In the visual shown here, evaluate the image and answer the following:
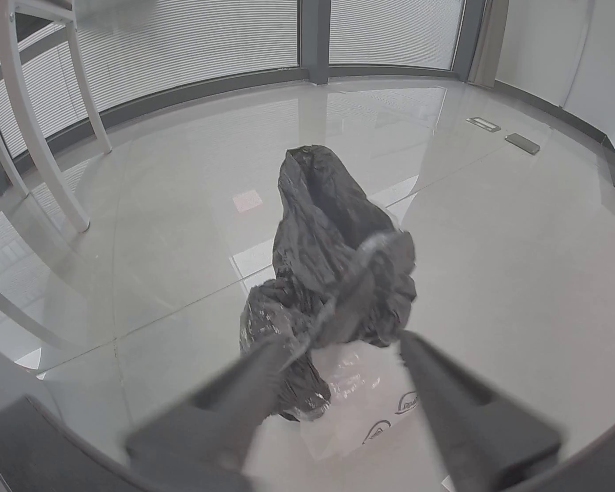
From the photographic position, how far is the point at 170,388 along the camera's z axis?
18.8 cm

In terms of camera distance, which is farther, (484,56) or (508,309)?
(484,56)

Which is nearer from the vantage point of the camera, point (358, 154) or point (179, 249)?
point (179, 249)

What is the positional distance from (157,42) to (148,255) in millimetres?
927

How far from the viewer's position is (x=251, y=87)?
2.832ft

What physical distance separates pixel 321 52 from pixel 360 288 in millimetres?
1108

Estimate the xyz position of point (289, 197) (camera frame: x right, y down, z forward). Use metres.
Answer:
(-0.012, -0.030, 0.141)

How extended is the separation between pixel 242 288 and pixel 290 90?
89.8 cm

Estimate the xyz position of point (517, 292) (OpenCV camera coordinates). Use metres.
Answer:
(0.268, 0.070, 0.222)

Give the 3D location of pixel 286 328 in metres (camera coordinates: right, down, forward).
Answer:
(-0.013, 0.049, 0.137)

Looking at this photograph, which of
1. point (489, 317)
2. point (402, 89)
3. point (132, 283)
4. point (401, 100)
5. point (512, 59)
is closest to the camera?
point (489, 317)

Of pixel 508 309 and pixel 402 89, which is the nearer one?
pixel 508 309

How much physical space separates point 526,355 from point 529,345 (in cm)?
1.5

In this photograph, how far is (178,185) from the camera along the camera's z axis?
1.312 ft

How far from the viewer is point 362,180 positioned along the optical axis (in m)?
0.387

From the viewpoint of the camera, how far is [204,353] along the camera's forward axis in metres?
0.212

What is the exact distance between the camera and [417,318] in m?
0.223

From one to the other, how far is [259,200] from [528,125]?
1.303 m

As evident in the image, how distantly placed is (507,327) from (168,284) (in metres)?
0.403

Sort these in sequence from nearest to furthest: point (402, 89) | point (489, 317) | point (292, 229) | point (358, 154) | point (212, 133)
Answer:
point (292, 229) → point (489, 317) → point (358, 154) → point (212, 133) → point (402, 89)

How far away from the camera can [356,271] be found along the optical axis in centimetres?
11.9

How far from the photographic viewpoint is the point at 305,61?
2.879 ft

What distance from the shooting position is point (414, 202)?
34.3 centimetres
